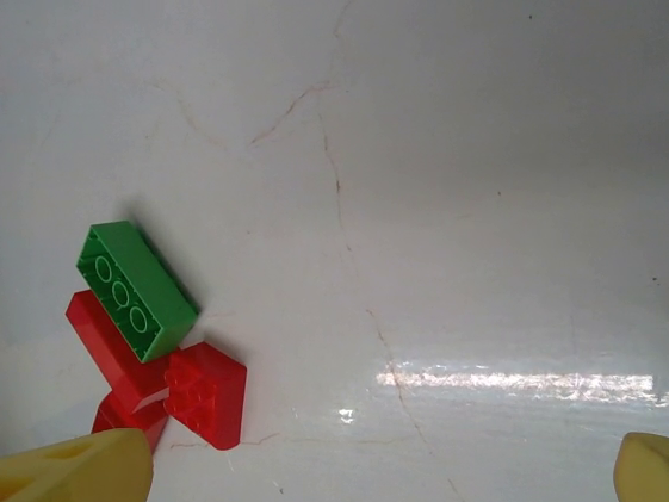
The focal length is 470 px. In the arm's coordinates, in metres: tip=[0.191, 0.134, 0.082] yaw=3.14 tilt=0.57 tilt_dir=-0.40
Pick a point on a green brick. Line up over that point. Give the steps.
Green brick: at (153, 315)
Spot straight below the gripper: (493, 342)
Gap right in the picture ≈ -0.149 m
Gap up in the picture ≈ -0.009 m (measured parallel to the ground, though from here the point appears above the landing spot)
Picture right, in the arm's axes = (cos(yaw), sin(yaw)) = (cos(3.14), sin(3.14)) = (-1.000, 0.002)
Picture up, in the arm's axes = (-sin(yaw), cos(yaw)) = (-0.002, -1.000)
Move = gap right × picture right + gap up × picture up = -0.149 × (-1.000, 0.002) + (-0.009) × (-0.002, -1.000) = (0.149, 0.009) m
Goal = tip + move = (0.191, 0.134) + (0.149, 0.009) = (0.340, 0.143) m
Length of the move = √(0.149² + 0.009²) = 0.149 m
Lined up before the move (within 0.02 m)? 0.149 ≥ 0.02, so no
